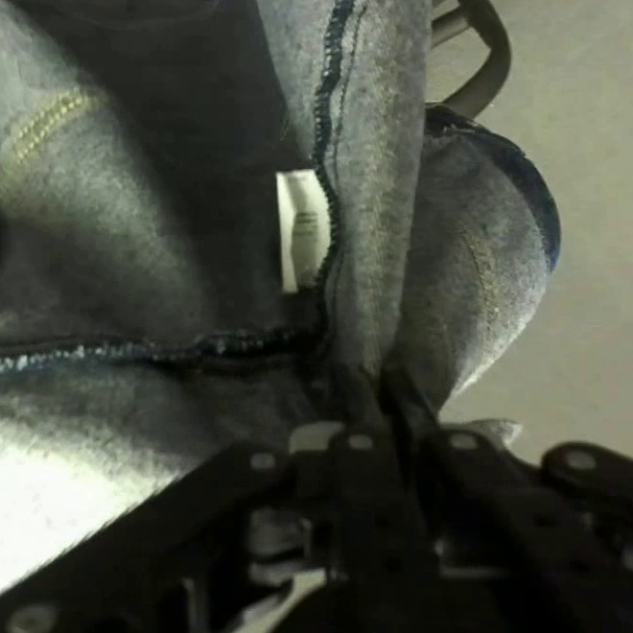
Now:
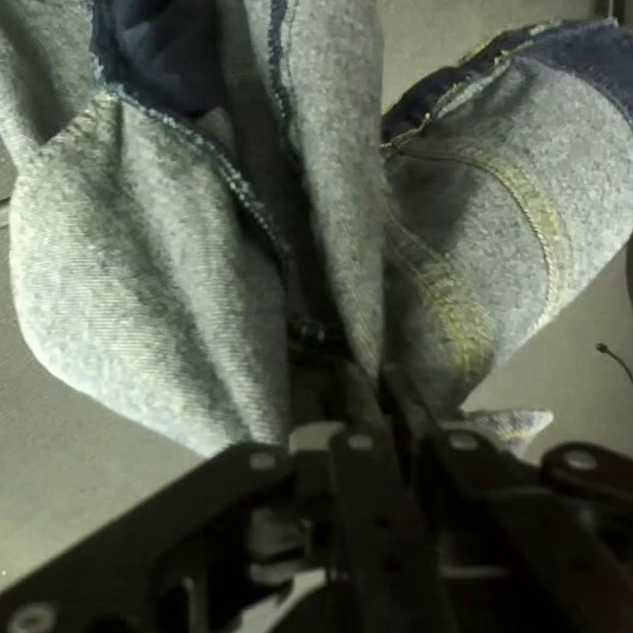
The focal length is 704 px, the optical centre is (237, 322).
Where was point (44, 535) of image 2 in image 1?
hidden
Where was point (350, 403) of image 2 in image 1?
on the gripper
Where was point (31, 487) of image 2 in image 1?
hidden
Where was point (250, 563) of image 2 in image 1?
on the gripper
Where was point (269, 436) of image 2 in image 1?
moved
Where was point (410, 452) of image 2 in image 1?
on the gripper
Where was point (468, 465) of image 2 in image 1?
on the gripper
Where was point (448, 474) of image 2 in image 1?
on the gripper
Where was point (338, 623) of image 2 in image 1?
on the gripper
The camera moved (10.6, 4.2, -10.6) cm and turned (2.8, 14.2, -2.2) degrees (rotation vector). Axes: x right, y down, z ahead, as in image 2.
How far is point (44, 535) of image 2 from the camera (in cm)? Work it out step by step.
Match in image 1: hidden, so can't triangulate
Depth by eye ≈ 208.9 cm
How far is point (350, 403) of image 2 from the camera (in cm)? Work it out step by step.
Match in image 1: it moves with the camera, so can't triangulate
Depth by eye ≈ 14.8 cm
